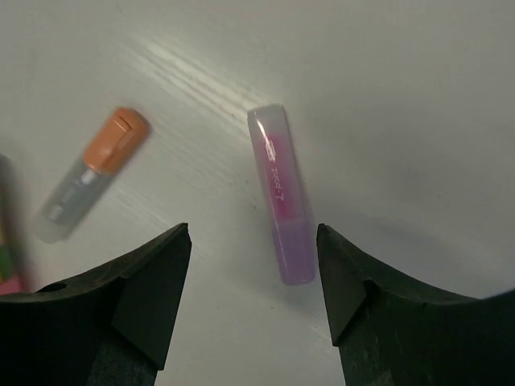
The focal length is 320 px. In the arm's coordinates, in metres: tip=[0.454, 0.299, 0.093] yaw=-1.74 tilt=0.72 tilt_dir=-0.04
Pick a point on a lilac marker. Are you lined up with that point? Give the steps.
Lilac marker: at (282, 197)
Spot straight below the gripper: (267, 204)
Error right in the image ≈ 0.009 m
Error up in the image ≈ 0.007 m
Image right, in the arm's axes = (cos(yaw), sin(yaw)) = (cos(-1.74), sin(-1.74)) = (-0.168, -0.986)
Image up, in the arm's axes = (-sin(yaw), cos(yaw)) = (0.986, -0.168)
Move = error right × image right + error up × image up = 0.009 × (-0.168, -0.986) + 0.007 × (0.986, -0.168) = (0.005, -0.010) m
Target = tip + move = (0.454, 0.299) + (0.005, -0.010) = (0.459, 0.289) m
Distance to move = √(0.005² + (-0.010)²) = 0.011 m
Lined up (within 0.02 m)? 0.011 < 0.02, so yes
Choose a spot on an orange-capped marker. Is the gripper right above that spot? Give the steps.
Orange-capped marker: at (88, 173)
Spot straight below the gripper: (267, 204)
Error right in the image ≈ -0.129 m
Error up in the image ≈ 0.020 m
Image right, in the arm's axes = (cos(yaw), sin(yaw)) = (cos(-1.74), sin(-1.74)) = (-0.168, -0.986)
Image up, in the arm's axes = (-sin(yaw), cos(yaw)) = (0.986, -0.168)
Move = error right × image right + error up × image up = -0.129 × (-0.168, -0.986) + 0.020 × (0.986, -0.168) = (0.041, 0.124) m
Target = tip + move = (0.454, 0.299) + (0.041, 0.124) = (0.495, 0.423) m
Distance to move = √(0.041² + 0.124²) = 0.131 m
Lined up (within 0.02 m)? 0.131 ≥ 0.02, so no
